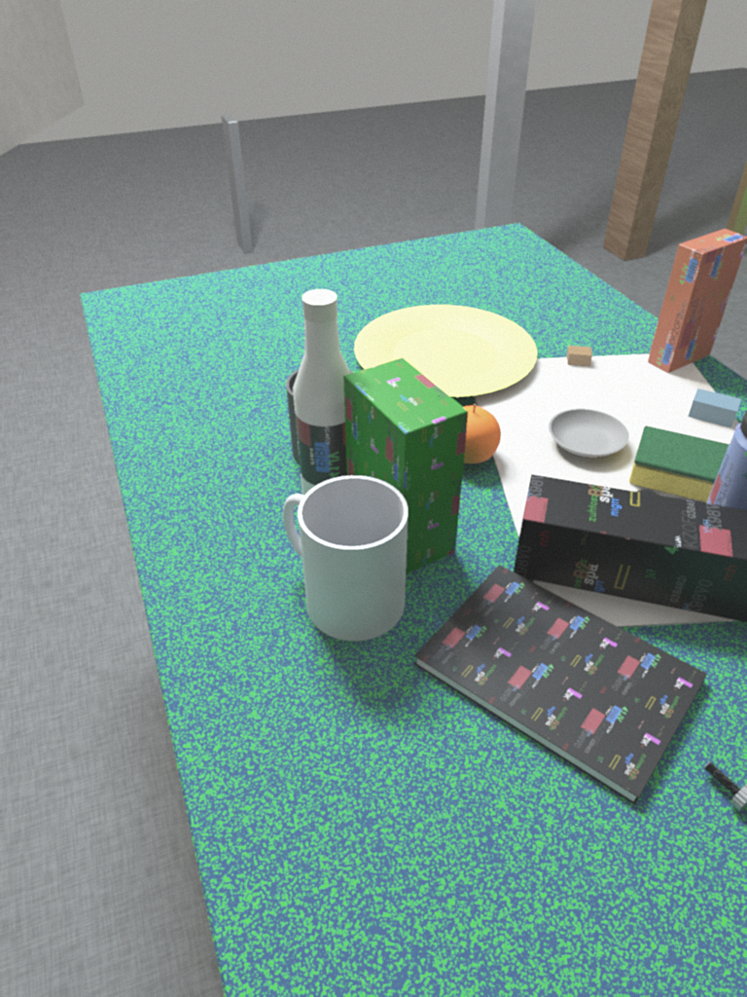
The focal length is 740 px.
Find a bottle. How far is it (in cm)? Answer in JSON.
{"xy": [320, 393], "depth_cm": 68.1}
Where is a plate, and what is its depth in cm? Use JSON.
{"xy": [450, 347], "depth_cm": 102.8}
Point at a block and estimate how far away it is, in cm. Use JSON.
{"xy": [579, 355], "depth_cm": 98.6}
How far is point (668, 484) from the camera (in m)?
0.79
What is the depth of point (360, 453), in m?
0.69
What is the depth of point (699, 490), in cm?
77.8
